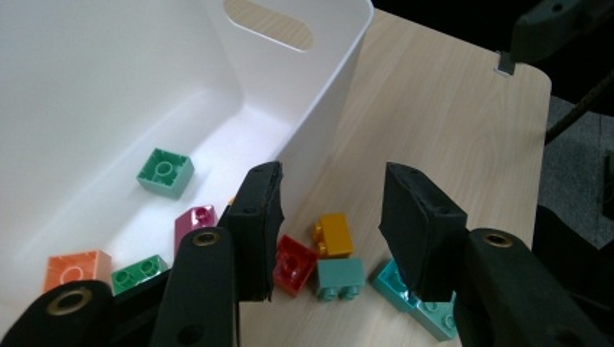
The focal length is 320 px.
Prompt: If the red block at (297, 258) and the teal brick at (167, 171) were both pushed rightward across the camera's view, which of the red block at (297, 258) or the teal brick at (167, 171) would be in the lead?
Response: The red block.

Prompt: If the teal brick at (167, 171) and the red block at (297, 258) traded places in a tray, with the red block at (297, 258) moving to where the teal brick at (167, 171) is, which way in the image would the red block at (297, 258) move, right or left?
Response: Left.

